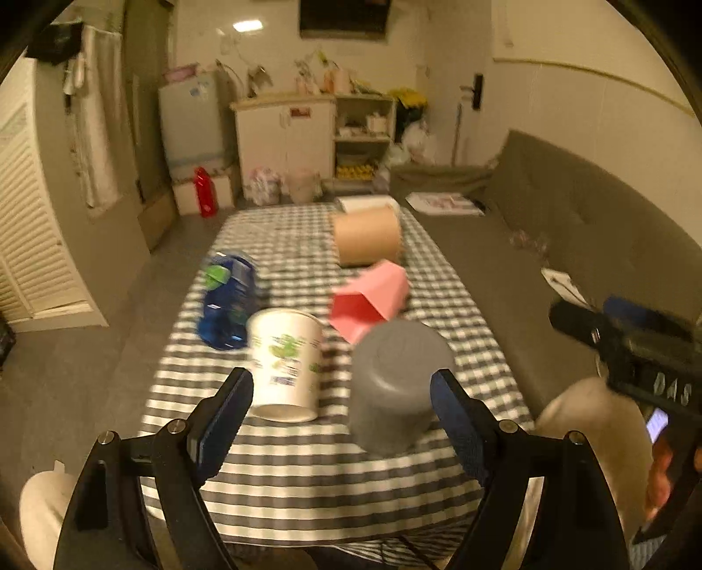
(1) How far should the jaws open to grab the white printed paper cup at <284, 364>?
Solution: about 0.059 m
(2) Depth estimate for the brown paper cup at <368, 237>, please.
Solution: about 0.348 m
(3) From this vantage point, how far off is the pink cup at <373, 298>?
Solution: about 0.252 m
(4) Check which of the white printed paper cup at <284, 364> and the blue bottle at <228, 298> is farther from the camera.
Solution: the blue bottle
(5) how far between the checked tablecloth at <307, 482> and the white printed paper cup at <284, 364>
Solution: about 0.098 m
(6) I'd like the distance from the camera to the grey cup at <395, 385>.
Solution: about 0.141 m
